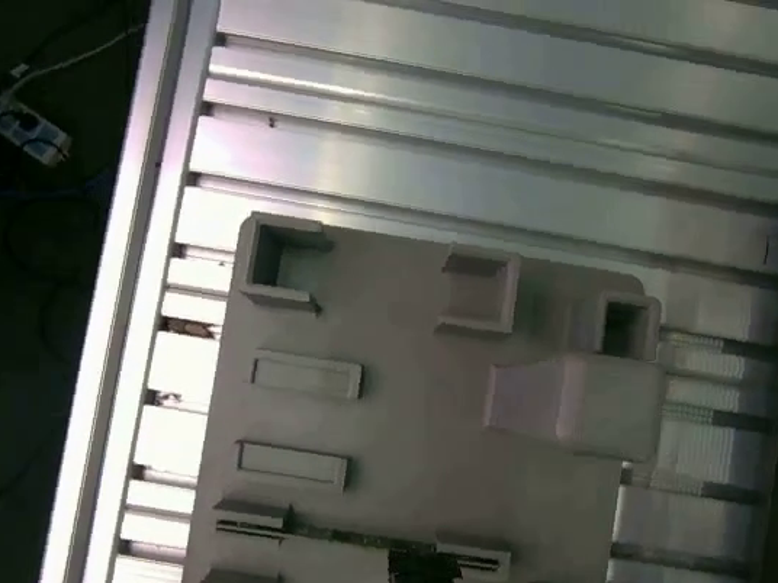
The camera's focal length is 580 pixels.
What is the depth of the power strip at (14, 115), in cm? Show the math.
Actual size ≈ 7.3 cm
Edge pixels: (1, 135), (22, 105)
Size in pixels = √((22 - 1)² + (135 - 105)²) = 37 px
Distance from the camera = focal length · actual size / size in pixels = 580 · 7.3 / 37 = 114.4 cm
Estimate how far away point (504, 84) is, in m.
0.315
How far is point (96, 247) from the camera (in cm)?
112.0
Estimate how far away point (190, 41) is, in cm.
31.1
